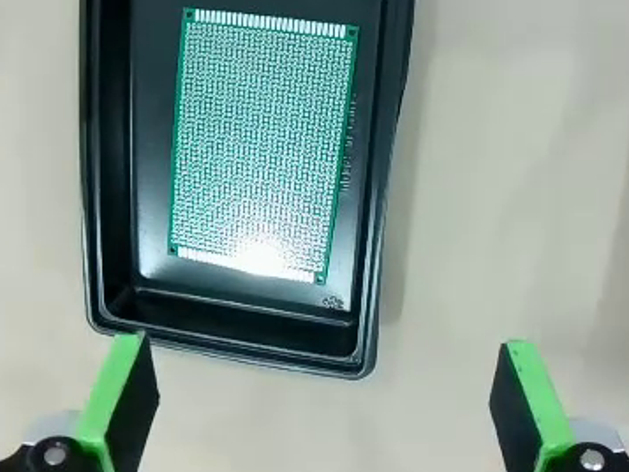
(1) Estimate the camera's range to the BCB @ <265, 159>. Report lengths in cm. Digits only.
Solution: 28.4
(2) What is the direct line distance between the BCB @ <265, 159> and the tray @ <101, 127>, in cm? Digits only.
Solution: 7.5
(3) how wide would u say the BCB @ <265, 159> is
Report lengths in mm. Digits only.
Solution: 82
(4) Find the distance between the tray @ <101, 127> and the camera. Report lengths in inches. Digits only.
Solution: 10.6
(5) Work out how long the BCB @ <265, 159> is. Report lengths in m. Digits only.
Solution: 0.120
